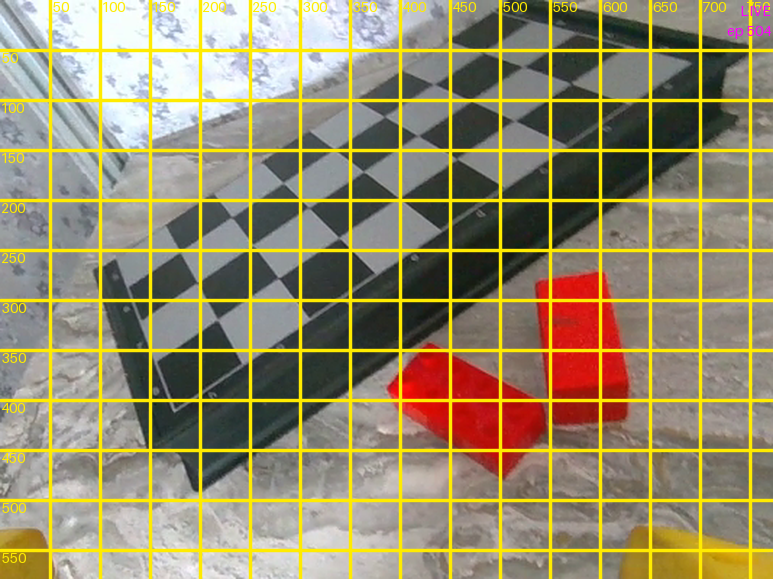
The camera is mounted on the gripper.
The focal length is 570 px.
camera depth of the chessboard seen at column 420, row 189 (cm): 31.0
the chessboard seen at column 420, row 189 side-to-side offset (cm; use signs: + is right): +4.8
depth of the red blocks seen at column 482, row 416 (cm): 23.8
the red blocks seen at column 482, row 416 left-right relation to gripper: right
